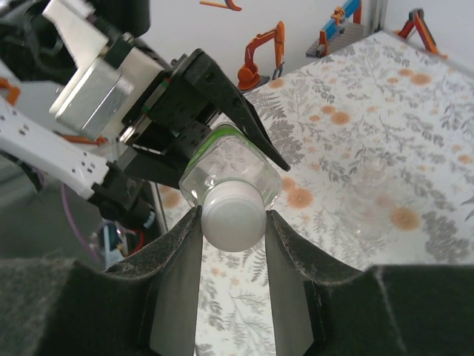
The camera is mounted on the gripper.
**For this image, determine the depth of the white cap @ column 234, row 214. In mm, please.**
Approximately 137 mm.

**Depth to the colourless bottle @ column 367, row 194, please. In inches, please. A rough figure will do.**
Close to 15 in.

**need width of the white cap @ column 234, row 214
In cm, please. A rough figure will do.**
It's about 3 cm across.

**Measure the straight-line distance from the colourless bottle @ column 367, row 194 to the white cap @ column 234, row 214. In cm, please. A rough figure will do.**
About 29 cm apart.

